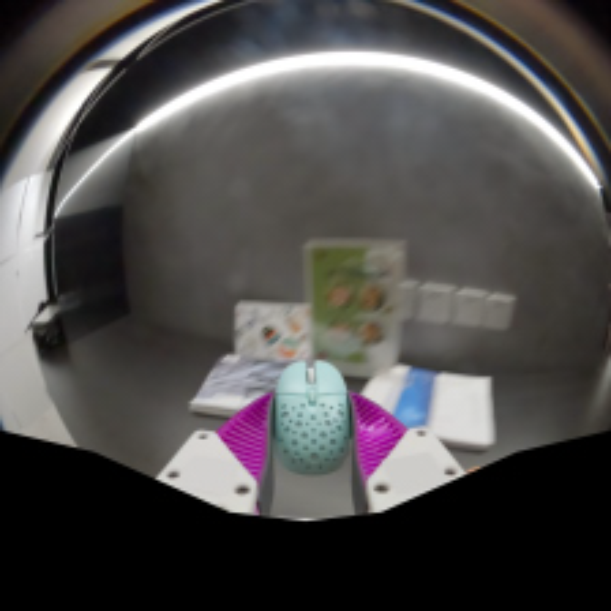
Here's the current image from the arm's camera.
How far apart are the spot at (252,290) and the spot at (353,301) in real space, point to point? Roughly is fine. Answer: About 30 centimetres apart.
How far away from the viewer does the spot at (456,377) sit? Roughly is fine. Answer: It's roughly 48 centimetres from the lens.
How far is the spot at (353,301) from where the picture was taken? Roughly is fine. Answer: 52 centimetres, roughly.
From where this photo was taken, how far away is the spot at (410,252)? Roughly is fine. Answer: I'd estimate 52 centimetres.
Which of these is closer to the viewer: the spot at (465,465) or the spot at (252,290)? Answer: Closer: the spot at (465,465)
